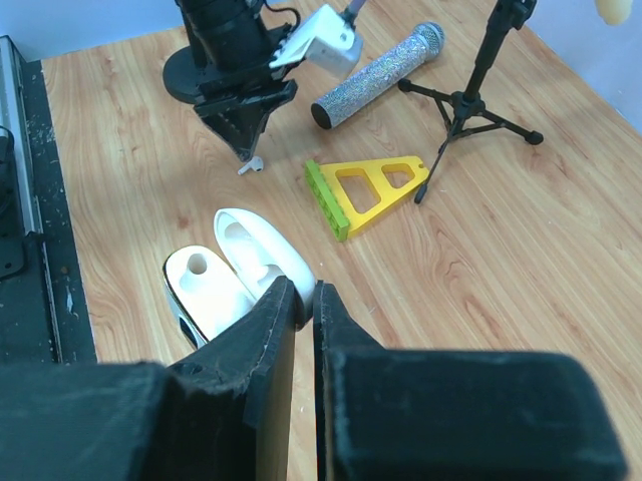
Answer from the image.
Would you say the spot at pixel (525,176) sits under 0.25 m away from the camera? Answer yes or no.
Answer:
No.
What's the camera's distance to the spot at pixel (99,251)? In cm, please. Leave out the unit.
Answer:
46
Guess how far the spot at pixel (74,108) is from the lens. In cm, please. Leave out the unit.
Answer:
56
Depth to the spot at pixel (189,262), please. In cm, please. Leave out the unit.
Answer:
15
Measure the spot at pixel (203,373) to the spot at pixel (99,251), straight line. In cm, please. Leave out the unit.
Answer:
45
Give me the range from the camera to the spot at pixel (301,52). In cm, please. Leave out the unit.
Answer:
36
